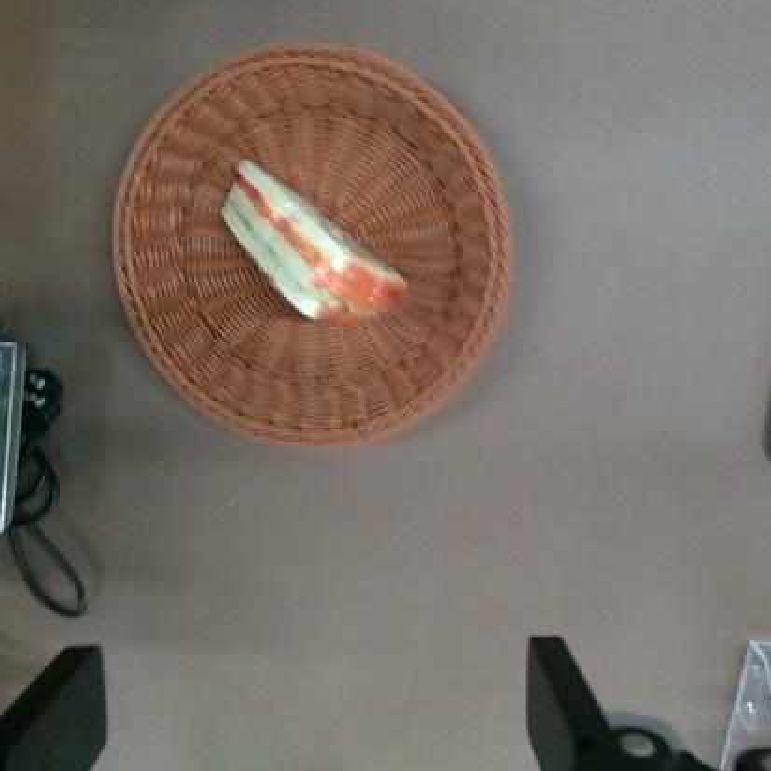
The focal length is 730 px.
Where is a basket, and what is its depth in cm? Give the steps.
Location: (195, 340)
Edges: (311, 45), (311, 445)
Apparent size = 445 − 45 = 400 px
Physical size ≈ 29.0 cm
Distance from the camera = focal length × physical size / apparent size = 730 × 29.0 / 400 = 52.9 cm
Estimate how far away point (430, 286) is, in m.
0.584
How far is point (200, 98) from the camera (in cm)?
50.4
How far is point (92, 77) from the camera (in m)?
0.555
